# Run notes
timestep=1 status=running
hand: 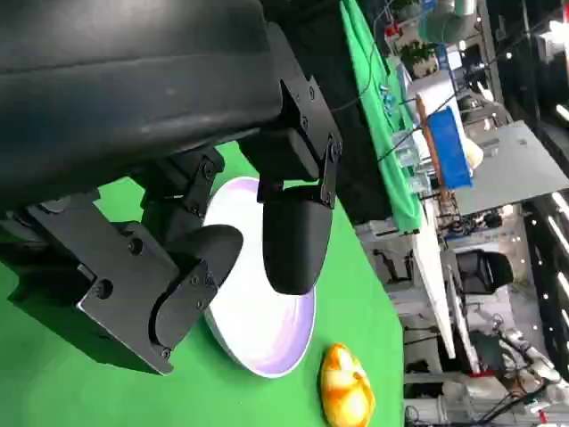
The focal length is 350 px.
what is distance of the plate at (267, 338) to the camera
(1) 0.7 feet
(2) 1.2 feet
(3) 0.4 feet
2

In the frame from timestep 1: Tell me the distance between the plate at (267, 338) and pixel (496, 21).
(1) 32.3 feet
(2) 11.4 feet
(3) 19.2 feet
3

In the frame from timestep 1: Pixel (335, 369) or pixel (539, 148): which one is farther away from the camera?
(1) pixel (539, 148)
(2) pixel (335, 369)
1

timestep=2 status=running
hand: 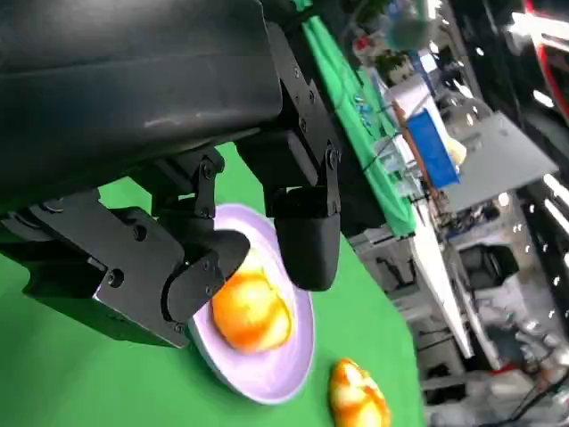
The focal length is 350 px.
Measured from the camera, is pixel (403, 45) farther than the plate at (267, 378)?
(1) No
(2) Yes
2

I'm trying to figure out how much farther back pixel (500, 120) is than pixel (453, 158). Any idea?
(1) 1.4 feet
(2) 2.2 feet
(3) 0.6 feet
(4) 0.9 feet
1

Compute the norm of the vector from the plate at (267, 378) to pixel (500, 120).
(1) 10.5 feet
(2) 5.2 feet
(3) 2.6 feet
2

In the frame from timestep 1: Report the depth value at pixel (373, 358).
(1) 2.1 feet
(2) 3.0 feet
1

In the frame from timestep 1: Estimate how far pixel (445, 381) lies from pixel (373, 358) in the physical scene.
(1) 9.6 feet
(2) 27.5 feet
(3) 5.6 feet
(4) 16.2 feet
3

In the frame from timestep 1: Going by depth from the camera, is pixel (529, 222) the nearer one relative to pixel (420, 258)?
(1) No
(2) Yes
1

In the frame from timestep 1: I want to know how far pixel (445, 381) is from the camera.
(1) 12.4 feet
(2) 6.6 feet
2

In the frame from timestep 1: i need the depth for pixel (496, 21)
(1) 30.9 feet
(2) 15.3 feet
2

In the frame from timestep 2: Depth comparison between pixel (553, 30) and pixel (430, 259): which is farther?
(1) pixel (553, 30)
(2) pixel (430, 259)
1

